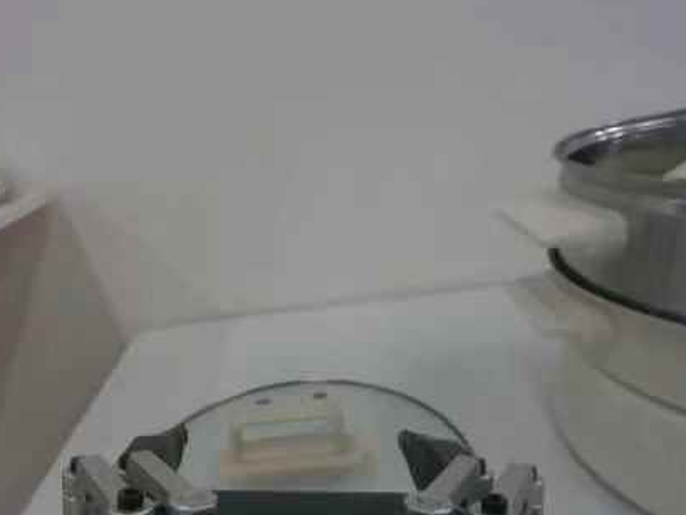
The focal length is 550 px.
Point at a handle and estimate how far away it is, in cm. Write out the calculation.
Location: (566, 223)
Endpoints: (509, 204), (623, 245)
Size in the image = √((623 - 509)² + (245 - 204)²) = 121 px
True size ≈ 7.6 cm
Depth = focal length · true size / size in the image = 550 · 7.6 / 121 = 34.5 cm
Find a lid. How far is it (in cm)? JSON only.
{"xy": [301, 435], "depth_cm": 41.6}
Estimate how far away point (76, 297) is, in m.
0.756
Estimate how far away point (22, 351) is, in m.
0.797
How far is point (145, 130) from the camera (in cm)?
66.3
